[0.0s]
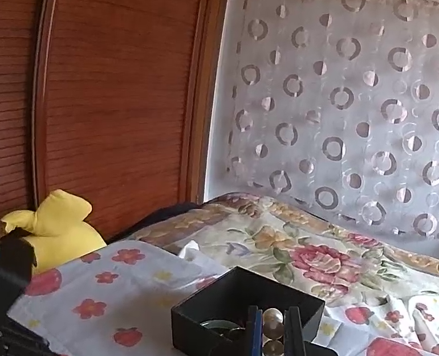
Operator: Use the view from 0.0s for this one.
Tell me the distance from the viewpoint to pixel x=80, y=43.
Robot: It's 0.951 meters away.
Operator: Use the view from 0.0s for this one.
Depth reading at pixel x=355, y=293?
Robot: It's 0.973 meters away.
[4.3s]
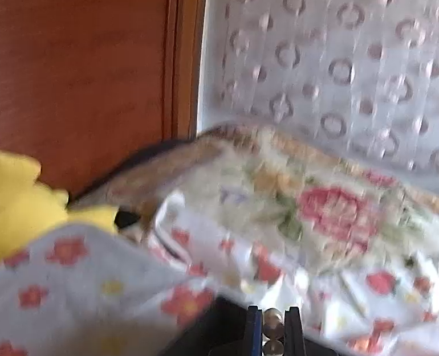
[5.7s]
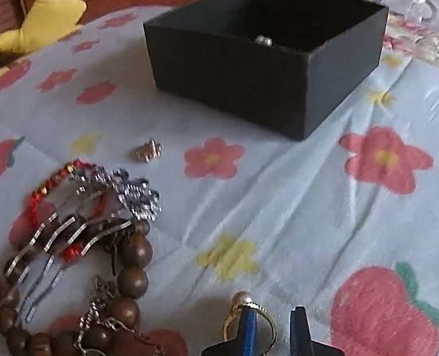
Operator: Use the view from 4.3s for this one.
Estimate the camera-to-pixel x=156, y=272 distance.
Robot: About 0.352 meters from the camera.
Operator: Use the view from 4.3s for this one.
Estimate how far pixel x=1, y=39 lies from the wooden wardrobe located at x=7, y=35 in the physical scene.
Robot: Roughly 0.021 meters.
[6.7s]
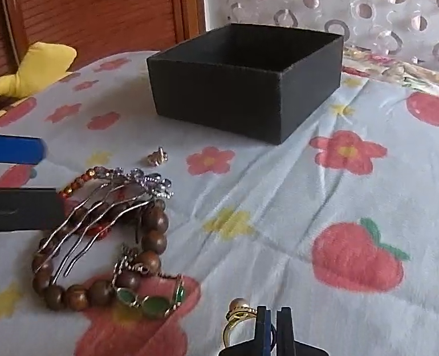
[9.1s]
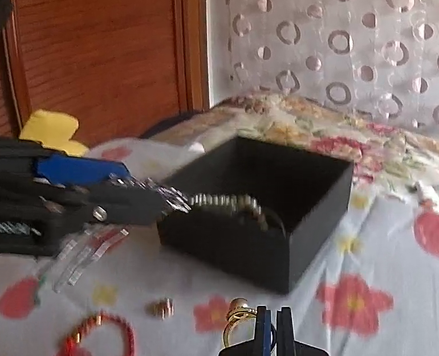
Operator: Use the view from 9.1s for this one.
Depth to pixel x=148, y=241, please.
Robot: 0.311 meters.
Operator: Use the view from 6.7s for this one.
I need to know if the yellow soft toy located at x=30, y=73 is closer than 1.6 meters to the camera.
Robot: Yep
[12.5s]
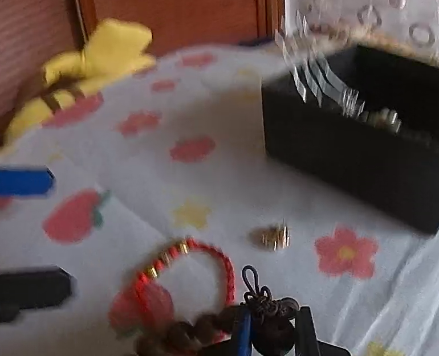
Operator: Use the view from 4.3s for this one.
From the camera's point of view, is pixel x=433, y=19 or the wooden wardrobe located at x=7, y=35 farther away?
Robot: Pixel x=433, y=19, it's more distant.
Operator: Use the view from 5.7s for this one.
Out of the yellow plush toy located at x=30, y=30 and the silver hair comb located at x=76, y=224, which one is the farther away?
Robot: I'd go with the yellow plush toy.
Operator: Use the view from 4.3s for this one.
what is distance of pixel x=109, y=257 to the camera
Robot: Around 0.369 meters.
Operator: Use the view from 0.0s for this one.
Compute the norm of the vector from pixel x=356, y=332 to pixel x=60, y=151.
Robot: approx 0.930 meters
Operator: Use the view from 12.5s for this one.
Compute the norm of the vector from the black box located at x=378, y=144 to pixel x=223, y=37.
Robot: Looks like 1.123 meters.
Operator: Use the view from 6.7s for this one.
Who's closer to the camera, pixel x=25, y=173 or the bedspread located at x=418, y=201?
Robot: The bedspread located at x=418, y=201 is closer to the camera.
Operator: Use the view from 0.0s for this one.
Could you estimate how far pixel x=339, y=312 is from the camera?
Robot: 0.867 meters.
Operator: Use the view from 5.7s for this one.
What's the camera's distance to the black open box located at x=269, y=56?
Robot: About 0.175 meters.
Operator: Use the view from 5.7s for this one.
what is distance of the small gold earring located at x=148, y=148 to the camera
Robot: Somewhere near 0.204 meters.
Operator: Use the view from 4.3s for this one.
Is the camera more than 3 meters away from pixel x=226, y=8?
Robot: Nope
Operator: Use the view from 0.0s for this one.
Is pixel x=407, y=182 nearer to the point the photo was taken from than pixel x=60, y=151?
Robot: Nope
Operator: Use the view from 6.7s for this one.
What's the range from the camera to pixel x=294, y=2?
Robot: It's roughly 1.963 meters from the lens.
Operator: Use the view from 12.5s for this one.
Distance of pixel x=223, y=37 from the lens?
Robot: About 1.180 meters from the camera.
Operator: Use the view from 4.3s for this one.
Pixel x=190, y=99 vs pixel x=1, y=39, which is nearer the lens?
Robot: The nearer one is pixel x=1, y=39.
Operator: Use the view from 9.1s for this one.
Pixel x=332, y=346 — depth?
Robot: About 0.196 meters.
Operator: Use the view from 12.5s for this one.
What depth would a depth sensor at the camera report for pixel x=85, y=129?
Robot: The depth is 0.330 meters.
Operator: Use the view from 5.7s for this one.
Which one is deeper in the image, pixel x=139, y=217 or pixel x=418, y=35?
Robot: Pixel x=418, y=35 is further.
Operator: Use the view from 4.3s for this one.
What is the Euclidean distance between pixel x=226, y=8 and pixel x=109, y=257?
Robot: Somewhere around 2.013 meters.
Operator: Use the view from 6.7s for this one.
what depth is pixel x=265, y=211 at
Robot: The depth is 0.200 meters.
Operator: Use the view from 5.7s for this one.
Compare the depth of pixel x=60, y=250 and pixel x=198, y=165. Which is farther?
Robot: It would be pixel x=198, y=165.
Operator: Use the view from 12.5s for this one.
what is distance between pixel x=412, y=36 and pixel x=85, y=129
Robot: About 2.000 meters.
